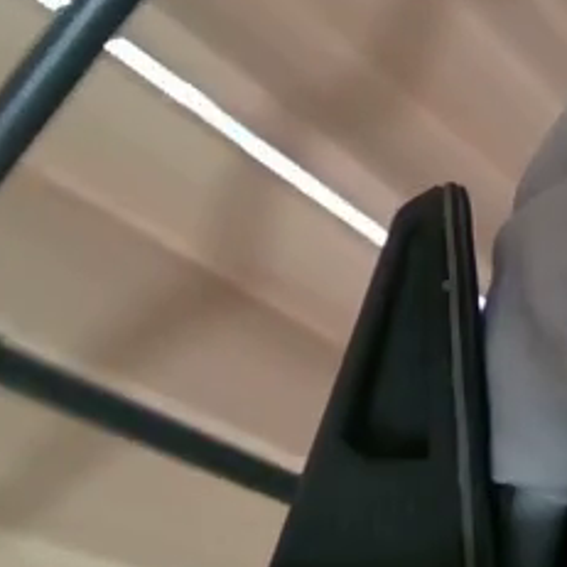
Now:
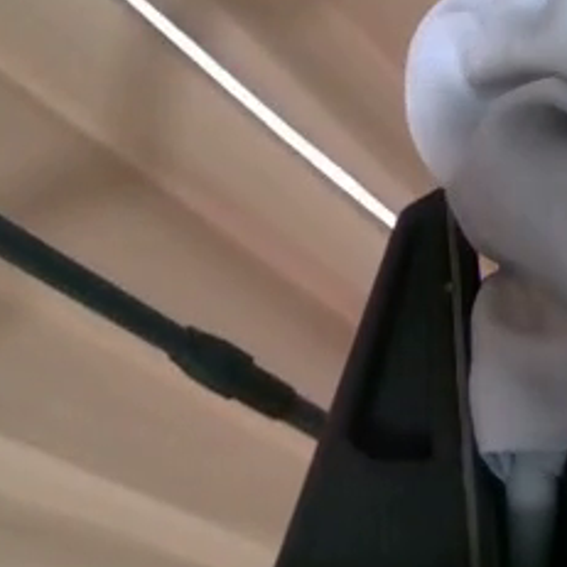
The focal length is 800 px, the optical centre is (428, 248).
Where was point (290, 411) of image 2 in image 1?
hidden
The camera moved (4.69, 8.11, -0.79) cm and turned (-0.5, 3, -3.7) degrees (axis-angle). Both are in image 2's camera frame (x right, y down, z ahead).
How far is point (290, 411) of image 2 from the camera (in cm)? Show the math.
Same point in image 1: hidden, so can't triangulate
Depth by eye ≈ 54.7 cm
